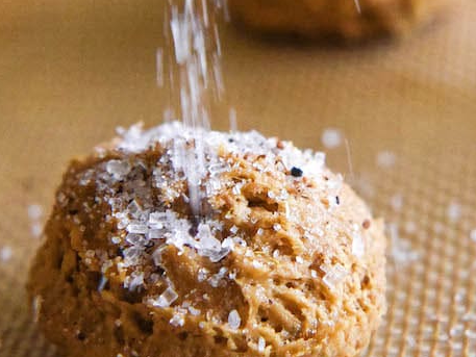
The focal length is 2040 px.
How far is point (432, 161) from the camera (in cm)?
24.3
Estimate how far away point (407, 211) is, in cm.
23.1
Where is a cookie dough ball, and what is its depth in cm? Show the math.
Position in the image: (208, 269)
Endpoints: (36, 258), (383, 281)
Size in the image = √((383 - 36)² + (281 - 258)²) = 348 px
Physical size ≈ 3.4 cm
Distance = focal length × physical size / size in the image = 2040 × 3.4 / 348 = 19.9 cm
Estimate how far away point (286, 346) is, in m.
0.191
